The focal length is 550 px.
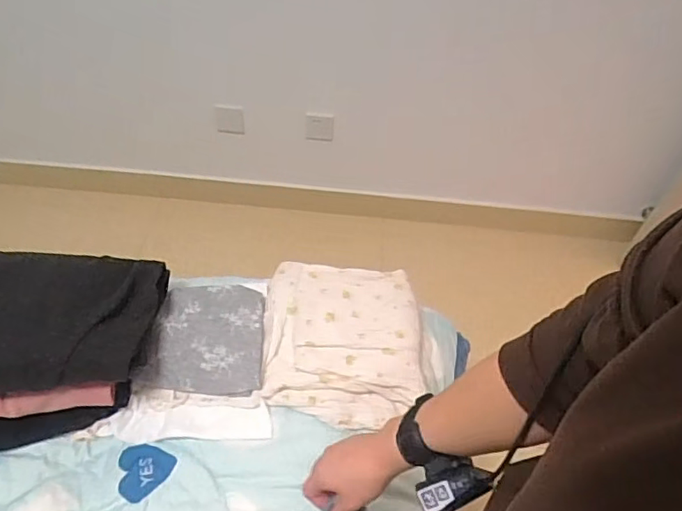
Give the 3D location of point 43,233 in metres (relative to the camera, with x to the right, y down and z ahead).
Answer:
(-1.058, -0.078, 1.906)

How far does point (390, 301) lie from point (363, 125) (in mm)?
829

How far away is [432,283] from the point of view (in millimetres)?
1956

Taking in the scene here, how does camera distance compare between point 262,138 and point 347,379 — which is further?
point 262,138

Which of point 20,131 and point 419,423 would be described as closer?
point 419,423

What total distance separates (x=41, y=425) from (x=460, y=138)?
4.164 feet

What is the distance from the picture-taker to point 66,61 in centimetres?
157.0

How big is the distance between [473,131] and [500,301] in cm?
66.3

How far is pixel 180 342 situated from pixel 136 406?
12.1cm

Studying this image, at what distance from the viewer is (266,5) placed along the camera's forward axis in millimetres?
1311

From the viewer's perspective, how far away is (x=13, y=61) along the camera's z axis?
156.6cm

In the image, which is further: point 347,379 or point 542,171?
point 542,171

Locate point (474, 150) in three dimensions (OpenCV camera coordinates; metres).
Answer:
(0.394, -0.312, 1.633)

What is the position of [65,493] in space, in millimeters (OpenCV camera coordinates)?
(-402, 347, 781)

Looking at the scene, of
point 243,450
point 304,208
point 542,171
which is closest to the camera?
point 243,450

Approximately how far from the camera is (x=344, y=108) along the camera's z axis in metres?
1.585

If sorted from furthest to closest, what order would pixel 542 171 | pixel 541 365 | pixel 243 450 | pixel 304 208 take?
1. pixel 304 208
2. pixel 542 171
3. pixel 243 450
4. pixel 541 365

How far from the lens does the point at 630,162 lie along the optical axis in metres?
1.670

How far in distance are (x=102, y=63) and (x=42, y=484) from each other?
4.027ft

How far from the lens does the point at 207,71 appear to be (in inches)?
61.24

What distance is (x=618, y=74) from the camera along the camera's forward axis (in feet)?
4.863

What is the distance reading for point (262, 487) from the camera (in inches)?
31.08

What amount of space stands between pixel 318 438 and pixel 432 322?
314mm
